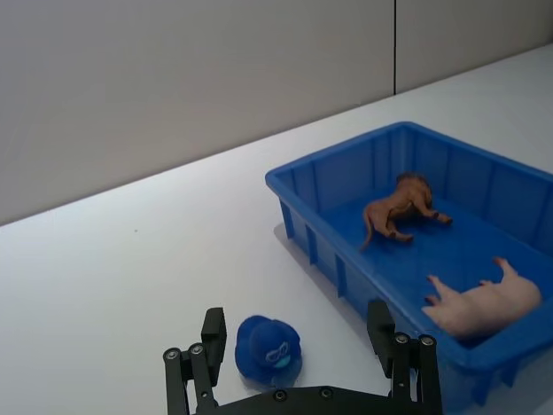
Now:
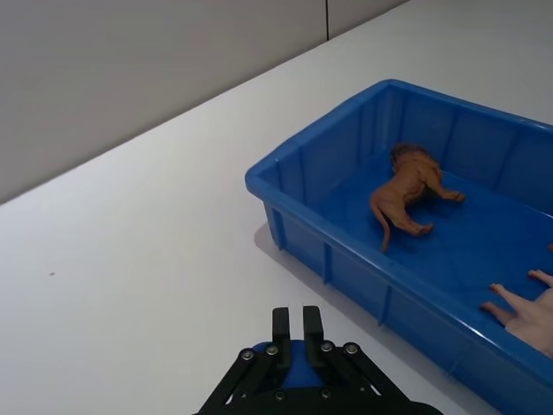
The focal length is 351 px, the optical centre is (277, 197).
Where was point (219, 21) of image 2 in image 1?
[294, 74]
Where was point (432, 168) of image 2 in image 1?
[421, 192]
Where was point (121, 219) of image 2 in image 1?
[189, 205]
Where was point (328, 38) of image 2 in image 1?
[394, 93]
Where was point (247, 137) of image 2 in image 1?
hidden
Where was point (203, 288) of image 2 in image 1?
[226, 255]
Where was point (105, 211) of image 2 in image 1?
[180, 199]
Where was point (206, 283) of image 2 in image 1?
[229, 252]
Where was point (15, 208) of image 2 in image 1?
[126, 190]
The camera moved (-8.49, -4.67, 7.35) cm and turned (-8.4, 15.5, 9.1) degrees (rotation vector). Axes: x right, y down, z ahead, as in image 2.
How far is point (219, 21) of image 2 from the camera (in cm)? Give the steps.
Match in image 1: (294, 74)
Lens distortion: small
With the camera's turn undone = (294, 74) rotated by (8.4, -15.5, -9.1) degrees = (169, 14)
Parallax in x = 169 - 219 = -50 px
Pixels from centre = 169 - 277 = -108 px
Depth = (focal length · move right - pixels from centre · move ahead) / parallax = (351 · (-8.49) - (-108) · 7.35) / (-50) = (-2979.99 - (-793.8)) / (-50) = -2186.19 / (-50) = 43.7 cm
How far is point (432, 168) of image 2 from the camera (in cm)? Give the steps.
Match in image 1: (421, 192)
Lens distortion: small
With the camera's turn undone = (421, 192) rotated by (8.4, -15.5, -9.1) degrees = (314, 128)
Parallax in x = 314 - 432 = -118 px
Pixels from centre = 314 - 277 = 37 px
Depth = (focal length · move right - pixels from centre · move ahead) / parallax = (351 · (-8.49) - 37 · 7.35) / (-118) = (-2979.99 - 271.95) / (-118) = -3251.94 / (-118) = 27.6 cm
